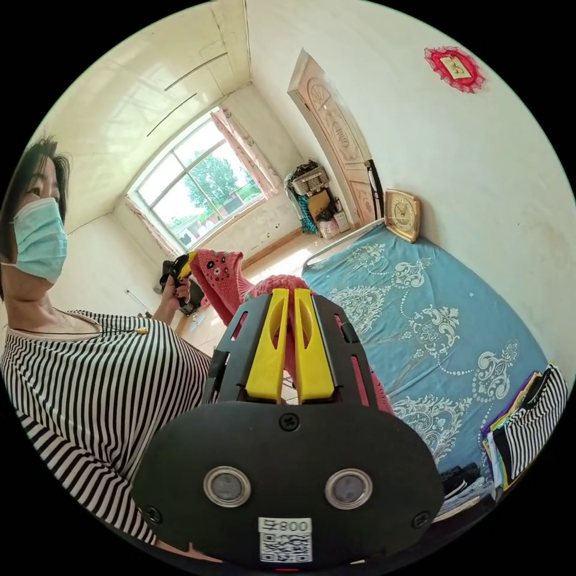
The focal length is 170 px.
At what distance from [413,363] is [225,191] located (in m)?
3.745

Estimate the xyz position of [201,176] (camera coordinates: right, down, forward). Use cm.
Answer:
(-176.7, -229.4, 259.6)

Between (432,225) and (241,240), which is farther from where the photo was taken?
(241,240)

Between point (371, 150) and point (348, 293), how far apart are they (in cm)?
114.7

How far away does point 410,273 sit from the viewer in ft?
2.795

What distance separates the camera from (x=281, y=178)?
8.567ft

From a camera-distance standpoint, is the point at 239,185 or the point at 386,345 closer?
the point at 386,345

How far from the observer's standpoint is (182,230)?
3157mm

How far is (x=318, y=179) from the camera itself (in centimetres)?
215.8

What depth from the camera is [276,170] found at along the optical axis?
2518 millimetres

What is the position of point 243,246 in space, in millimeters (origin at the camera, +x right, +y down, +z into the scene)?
(-961, -932, 3240)

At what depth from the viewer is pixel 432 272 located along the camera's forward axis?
0.772 meters

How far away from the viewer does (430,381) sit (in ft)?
1.547

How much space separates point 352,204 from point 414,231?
1.555 m

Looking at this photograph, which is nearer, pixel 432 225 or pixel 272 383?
pixel 272 383

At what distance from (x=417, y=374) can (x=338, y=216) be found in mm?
2538

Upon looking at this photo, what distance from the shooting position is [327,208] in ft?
8.491

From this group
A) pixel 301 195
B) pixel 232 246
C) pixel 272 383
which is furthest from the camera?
pixel 232 246

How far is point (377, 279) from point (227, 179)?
329.8cm

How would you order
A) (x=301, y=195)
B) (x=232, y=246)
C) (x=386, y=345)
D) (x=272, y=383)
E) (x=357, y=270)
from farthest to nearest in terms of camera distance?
(x=232, y=246) → (x=301, y=195) → (x=357, y=270) → (x=386, y=345) → (x=272, y=383)

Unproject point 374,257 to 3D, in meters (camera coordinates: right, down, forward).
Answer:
(0.595, -0.253, 1.102)

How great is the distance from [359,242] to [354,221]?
137.0cm

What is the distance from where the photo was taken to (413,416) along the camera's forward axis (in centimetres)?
42.2
